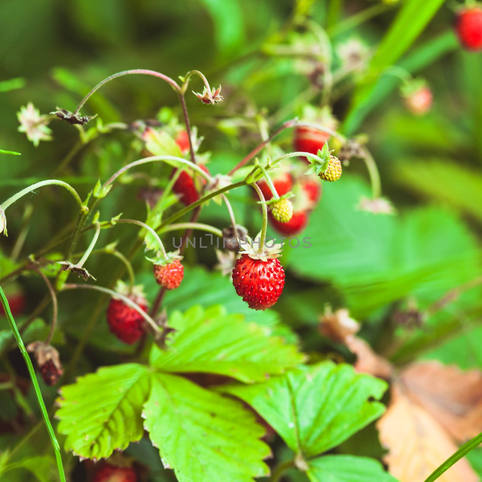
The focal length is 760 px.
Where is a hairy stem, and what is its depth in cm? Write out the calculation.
Position in the image: (154, 160)
Edge pixels: (102, 184), (208, 174)
Apparent size = sqrt((208 - 102)^2 + (184 - 174)^2) = 106 px
Physical size: about 2.4 cm
Depth = focal length * physical size / apparent size = 760 * 2.4 / 106 = 17.2 cm
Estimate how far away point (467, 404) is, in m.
0.250
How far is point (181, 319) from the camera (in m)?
0.209
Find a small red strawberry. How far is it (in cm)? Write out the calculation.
Position in the image: (259, 276)
Edge pixels: (258, 236), (259, 309)
Apparent size = sqrt((259 - 258)^2 + (309 - 236)^2) = 73 px
Physical size: about 1.6 cm
Depth = focal length * physical size / apparent size = 760 * 1.6 / 73 = 16.7 cm
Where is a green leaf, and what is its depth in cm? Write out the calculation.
Position in the image: (314, 405)
Edge pixels: (219, 389), (383, 405)
Apparent size = sqrt((383 - 219)^2 + (405 - 389)^2) = 165 px
Physical size: about 4.4 cm
Depth = focal length * physical size / apparent size = 760 * 4.4 / 165 = 20.3 cm
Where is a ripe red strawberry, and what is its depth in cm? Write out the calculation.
Position in the image: (126, 315)
Edge pixels: (125, 285), (125, 342)
Apparent size = 342 - 285 = 57 px
Physical size: about 1.5 cm
Depth = focal length * physical size / apparent size = 760 * 1.5 / 57 = 20.0 cm
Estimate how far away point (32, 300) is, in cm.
25.1
